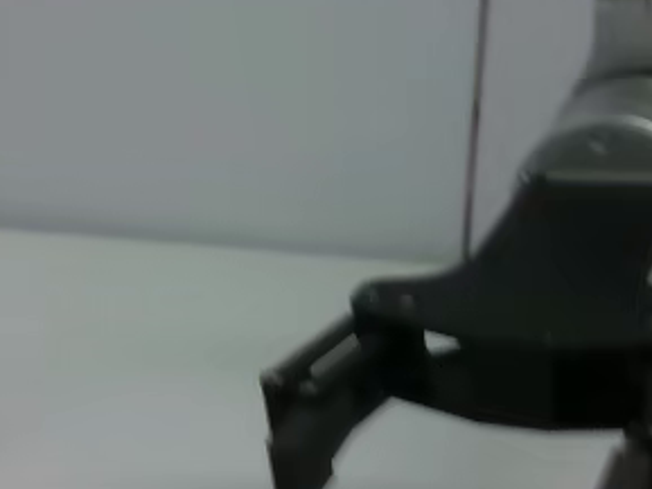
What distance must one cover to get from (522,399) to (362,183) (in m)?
0.521

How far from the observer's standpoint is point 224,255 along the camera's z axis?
2.890ft

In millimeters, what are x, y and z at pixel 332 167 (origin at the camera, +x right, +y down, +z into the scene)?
(4, -50, 907)

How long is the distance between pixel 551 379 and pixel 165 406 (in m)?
0.287

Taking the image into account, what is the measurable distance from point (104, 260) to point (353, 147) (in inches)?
7.00

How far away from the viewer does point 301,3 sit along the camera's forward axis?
34.78 inches

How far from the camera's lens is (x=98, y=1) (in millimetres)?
897

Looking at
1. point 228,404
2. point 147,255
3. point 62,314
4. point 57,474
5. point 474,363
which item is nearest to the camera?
point 474,363

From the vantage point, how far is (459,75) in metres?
0.884

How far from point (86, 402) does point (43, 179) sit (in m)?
0.329

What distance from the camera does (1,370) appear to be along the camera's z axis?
67.1 centimetres

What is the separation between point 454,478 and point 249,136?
0.384 metres

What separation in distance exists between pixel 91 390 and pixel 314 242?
0.972 feet

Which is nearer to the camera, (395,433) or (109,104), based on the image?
(395,433)

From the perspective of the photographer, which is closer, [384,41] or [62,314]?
[62,314]

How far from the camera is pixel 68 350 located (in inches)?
27.72

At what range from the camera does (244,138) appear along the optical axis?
0.909 metres

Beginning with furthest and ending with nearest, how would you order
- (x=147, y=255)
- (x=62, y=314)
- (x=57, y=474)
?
(x=147, y=255) → (x=62, y=314) → (x=57, y=474)

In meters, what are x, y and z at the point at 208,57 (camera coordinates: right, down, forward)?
(-0.077, -0.123, 0.899)

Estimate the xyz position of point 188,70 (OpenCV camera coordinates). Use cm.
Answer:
(-9.0, -11.5, 90.2)

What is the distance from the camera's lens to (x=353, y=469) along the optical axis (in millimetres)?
584

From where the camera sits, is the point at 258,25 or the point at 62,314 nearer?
the point at 62,314

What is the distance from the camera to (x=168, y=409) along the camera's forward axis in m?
0.635
